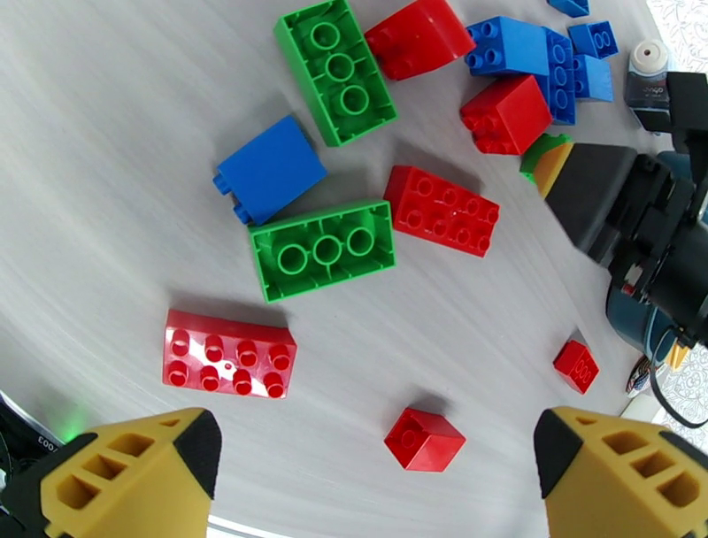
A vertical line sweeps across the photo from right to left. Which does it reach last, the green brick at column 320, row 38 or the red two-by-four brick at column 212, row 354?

The red two-by-four brick

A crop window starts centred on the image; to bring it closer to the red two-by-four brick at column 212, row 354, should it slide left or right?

Left

